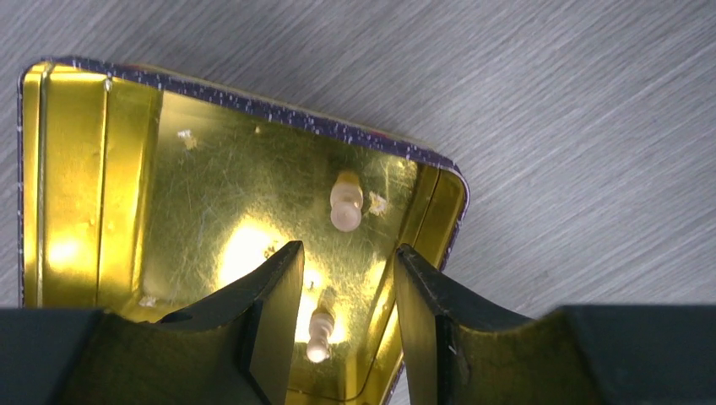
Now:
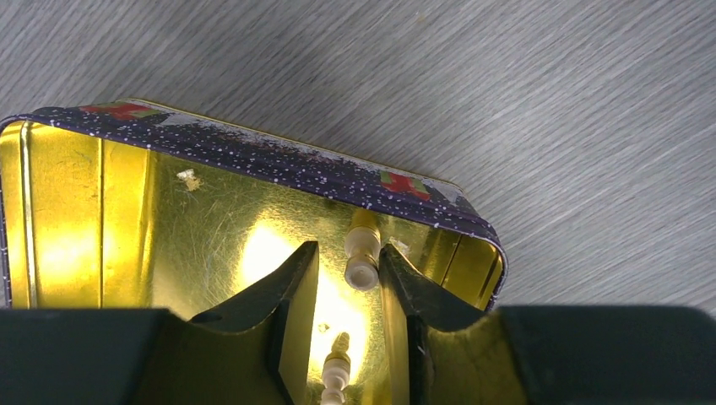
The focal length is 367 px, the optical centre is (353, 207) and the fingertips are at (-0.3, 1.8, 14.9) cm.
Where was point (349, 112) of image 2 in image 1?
[332, 77]
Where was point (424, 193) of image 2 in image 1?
[398, 140]
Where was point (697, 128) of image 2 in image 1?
[629, 94]
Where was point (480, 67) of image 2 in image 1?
[446, 38]
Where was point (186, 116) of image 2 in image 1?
[187, 78]
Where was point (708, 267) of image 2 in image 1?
[648, 220]
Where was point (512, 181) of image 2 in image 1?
[477, 141]
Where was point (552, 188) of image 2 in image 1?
[511, 147]
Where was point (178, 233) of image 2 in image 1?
[175, 190]
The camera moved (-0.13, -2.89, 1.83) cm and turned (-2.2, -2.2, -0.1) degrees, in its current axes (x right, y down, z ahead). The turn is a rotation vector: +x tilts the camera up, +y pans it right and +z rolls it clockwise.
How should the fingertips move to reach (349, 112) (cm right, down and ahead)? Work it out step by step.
In image 1: (332, 77)
Lens distortion: small
With the camera's turn undone = (332, 77) rotated by (2.2, 2.2, 0.1) degrees = (346, 61)
Shift in y = 61 - 112 = -51 px
Pixels from centre = 61 - 207 = -146 px
Depth = (focal length · move down - pixels from centre · move ahead) / shift = (367 · (-2.89) - (-146) · 1.83) / (-51) = (-1060.63 - (-267.18)) / (-51) = -793.45 / (-51) = 15.6 cm
Right of the camera = (x - centre x) · depth / focal length = (349 - 353) · 15.6 / 367 = -0.2 cm
Down from the camera = (y - centre y) · depth / focal length = (112 - 207) · 15.6 / 367 = -4.0 cm
Offset = (right, down, depth) - fingertips = (-0.2, -4.0, 15.6) - (-0.3, 1.8, 14.9) = (0.1, -5.8, 0.7) cm
Would the fingertips close on that exact spot? no
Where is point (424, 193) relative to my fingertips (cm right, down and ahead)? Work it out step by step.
In image 1: (398, 140)
Lens distortion: small
With the camera's turn undone = (398, 140) rotated by (2.2, 2.2, 0.1) degrees = (413, 125)
Shift in y = 125 - 193 = -68 px
Pixels from centre = 125 - 207 = -82 px
Depth = (focal length · move down - pixels from centre · move ahead) / shift = (367 · (-2.89) - (-82) · 1.83) / (-68) = (-1060.63 - (-150.06)) / (-68) = -910.57 / (-68) = 13.4 cm
Right of the camera = (x - centre x) · depth / focal length = (424 - 353) · 13.4 / 367 = 2.6 cm
Down from the camera = (y - centre y) · depth / focal length = (193 - 207) · 13.4 / 367 = -0.5 cm
Offset = (right, down, depth) - fingertips = (2.6, -0.5, 13.4) - (-0.3, 1.8, 14.9) = (2.9, -2.3, -1.5) cm
Would the fingertips close on that exact spot? no
